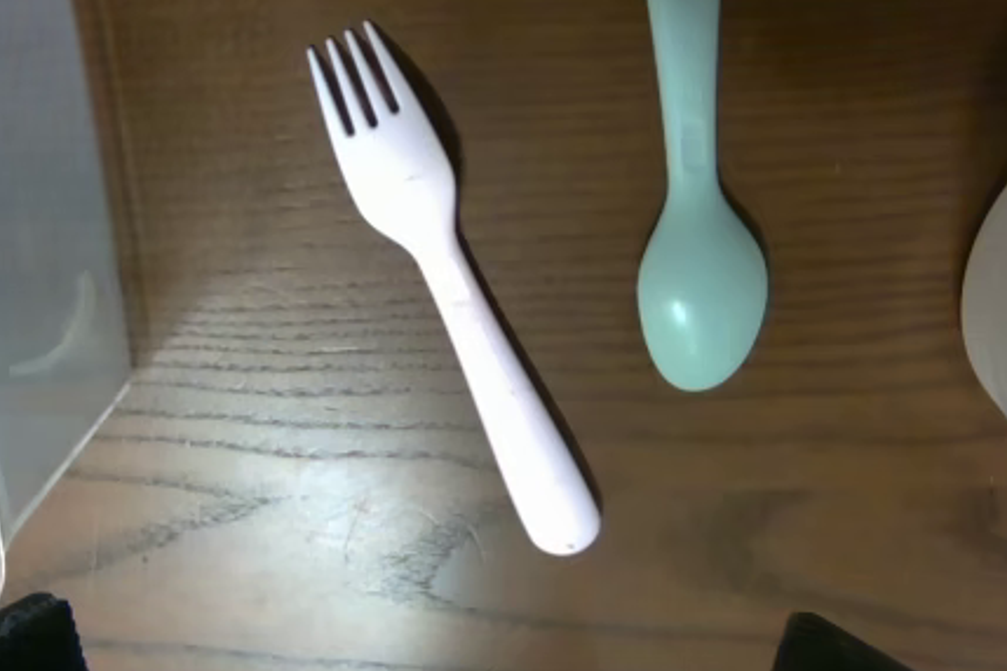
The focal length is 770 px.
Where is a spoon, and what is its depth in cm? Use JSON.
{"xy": [700, 282], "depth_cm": 19.7}
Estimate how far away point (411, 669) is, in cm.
25.7
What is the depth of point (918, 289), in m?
0.20
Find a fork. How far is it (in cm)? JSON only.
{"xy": [393, 160], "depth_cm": 18.6}
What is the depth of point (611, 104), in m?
0.19
